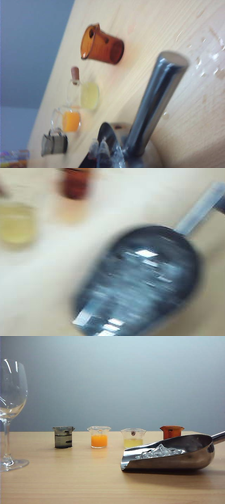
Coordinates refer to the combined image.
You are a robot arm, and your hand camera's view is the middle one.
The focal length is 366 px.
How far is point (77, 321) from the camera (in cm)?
43.8
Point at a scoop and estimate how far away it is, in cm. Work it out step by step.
Location: (137, 287)
Edges: (130, 230), (186, 303)
Span in pixels = √((186 − 130)² + (303 − 230)²) = 92 px
Real span ≈ 11.4 cm
Depth = focal length × real span ÷ span in pixels = 366 × 11.4 ÷ 92 = 45.4 cm
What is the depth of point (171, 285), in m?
0.442
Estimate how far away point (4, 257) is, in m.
0.490
